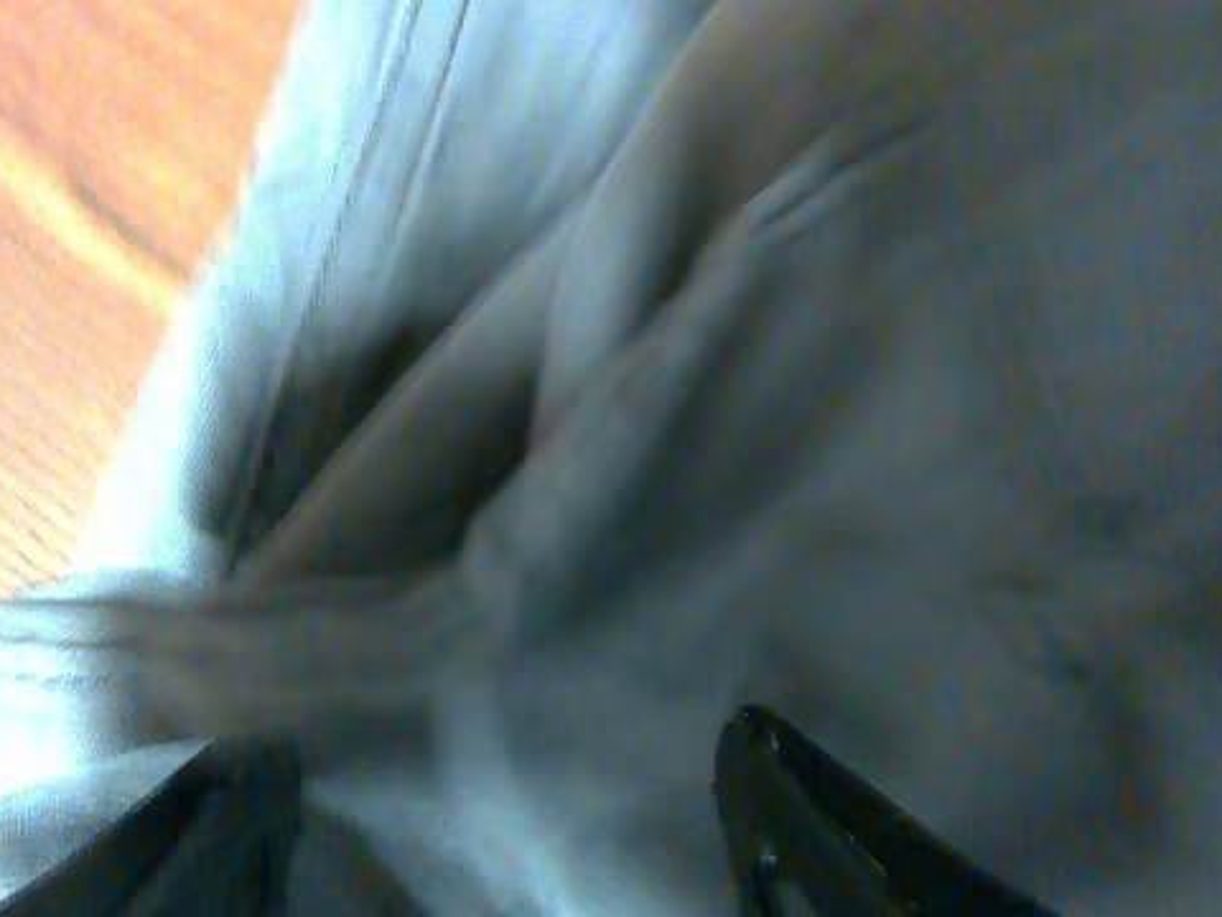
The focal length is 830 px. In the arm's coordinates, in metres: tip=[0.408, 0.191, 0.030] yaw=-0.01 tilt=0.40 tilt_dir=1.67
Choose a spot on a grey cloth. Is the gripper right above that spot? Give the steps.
Grey cloth: pixel (734, 373)
Going straight down, the gripper lands at: (513, 670)
Gap right in the picture: about 0.032 m
Gap up in the picture: about 0.045 m
Picture right, in the arm's axes = (cos(yaw), sin(yaw)) = (cos(-0.01), sin(-0.01)) = (1.000, -0.010)
Picture up, in the arm's axes = (-sin(yaw), cos(yaw)) = (0.010, 1.000)
Move = gap right * picture right + gap up * picture up = 0.032 * (1.000, -0.010) + 0.045 * (0.010, 1.000) = (0.032, 0.045) m
Goal = tip + move = (0.408, 0.191) + (0.032, 0.045) = (0.440, 0.236) m
Distance to move = sqrt(0.032^2 + 0.045^2) = 0.055 m
Lined up (within 0.02 m)? 0.055 >= 0.02, so no
